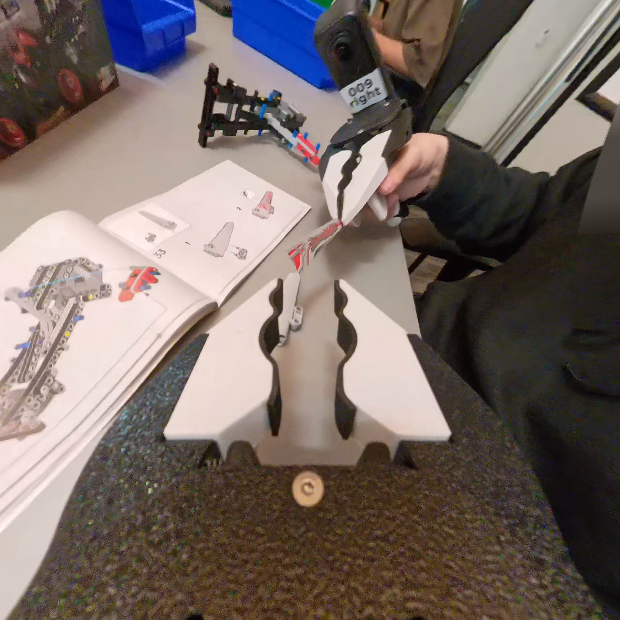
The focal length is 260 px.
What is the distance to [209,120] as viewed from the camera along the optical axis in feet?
1.051

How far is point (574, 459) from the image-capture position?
183 mm

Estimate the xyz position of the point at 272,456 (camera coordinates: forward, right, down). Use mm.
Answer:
(173, -25, 98)

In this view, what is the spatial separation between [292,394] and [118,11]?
0.532 m

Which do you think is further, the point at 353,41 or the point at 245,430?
the point at 353,41

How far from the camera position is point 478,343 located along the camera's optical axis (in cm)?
26.4

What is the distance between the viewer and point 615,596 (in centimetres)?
16.6

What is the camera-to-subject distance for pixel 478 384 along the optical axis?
0.812 feet

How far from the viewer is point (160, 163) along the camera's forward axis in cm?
29.9

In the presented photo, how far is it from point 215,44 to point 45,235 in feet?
2.154

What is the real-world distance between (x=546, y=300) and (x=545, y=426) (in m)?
0.113

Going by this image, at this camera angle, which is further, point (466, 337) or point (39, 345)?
point (466, 337)

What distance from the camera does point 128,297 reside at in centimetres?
17.6

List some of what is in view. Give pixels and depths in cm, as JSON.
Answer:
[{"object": "open instruction booklet", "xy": [134, 268], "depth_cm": 18.7}]

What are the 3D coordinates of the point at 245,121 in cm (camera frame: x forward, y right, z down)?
(36.6, -9.1, -26.5)

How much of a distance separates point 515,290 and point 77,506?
0.345 metres

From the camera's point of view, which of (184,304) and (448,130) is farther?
(448,130)

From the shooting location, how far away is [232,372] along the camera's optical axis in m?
0.080
